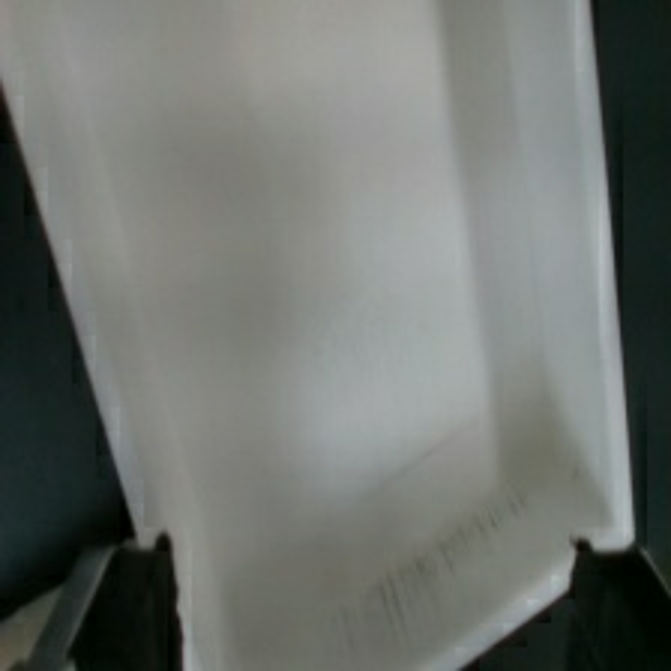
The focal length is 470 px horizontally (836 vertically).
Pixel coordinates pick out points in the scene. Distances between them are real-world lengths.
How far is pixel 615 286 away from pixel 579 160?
0.144 ft

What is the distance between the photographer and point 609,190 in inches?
9.09

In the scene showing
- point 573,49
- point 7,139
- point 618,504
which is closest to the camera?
point 7,139

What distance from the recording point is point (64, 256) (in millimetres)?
189

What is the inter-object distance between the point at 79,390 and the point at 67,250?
3.3 centimetres

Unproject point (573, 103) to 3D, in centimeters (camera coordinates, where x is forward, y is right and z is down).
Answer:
(22.0, 10.8, -5.9)

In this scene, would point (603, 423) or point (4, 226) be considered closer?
point (4, 226)

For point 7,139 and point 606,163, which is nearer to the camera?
point 7,139

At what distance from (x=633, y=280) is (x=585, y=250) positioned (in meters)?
0.031

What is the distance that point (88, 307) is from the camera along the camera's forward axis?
194 millimetres

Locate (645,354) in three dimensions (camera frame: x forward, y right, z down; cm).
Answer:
(24.9, 16.0, 0.7)

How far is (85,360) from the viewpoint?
19.7cm

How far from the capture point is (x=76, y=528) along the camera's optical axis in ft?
0.675

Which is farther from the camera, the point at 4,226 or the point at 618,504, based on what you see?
the point at 618,504

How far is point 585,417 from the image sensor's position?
24.7cm

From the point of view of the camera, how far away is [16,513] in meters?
0.200

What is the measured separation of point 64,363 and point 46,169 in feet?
0.146

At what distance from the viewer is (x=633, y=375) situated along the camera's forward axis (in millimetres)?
249

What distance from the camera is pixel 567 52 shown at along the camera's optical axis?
216mm

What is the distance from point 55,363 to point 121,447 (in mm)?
32

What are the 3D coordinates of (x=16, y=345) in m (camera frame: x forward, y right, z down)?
(0.191, -0.130, 0.004)

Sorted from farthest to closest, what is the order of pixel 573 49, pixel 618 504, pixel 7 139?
pixel 618 504, pixel 573 49, pixel 7 139
